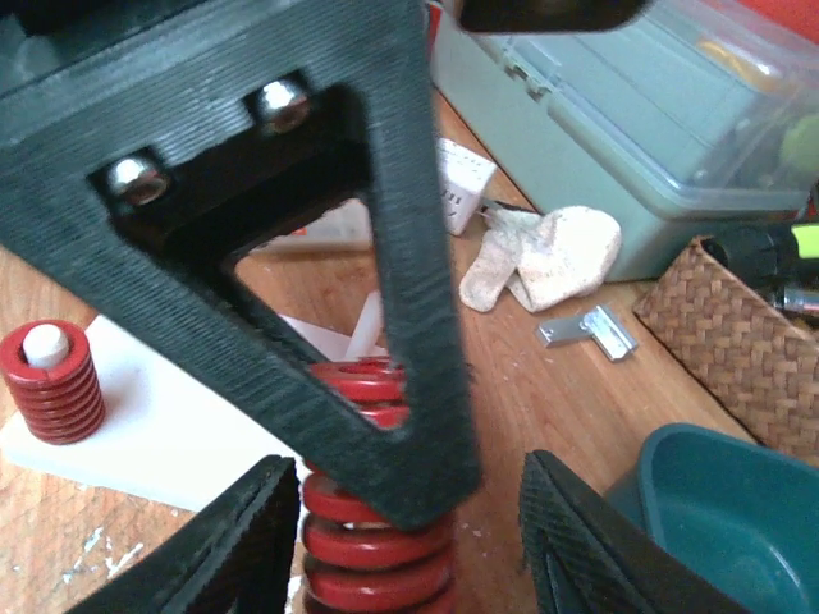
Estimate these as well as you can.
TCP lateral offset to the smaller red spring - 139 mm left
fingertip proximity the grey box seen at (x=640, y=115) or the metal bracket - the metal bracket
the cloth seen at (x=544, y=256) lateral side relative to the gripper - right
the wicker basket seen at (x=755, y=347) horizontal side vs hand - right
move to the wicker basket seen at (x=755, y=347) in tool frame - 256 mm right; 122 mm down; 248 mm forward
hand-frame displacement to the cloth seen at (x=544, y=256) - 108 mm right; 77 mm down; 316 mm forward
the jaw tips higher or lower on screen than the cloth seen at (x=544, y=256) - lower
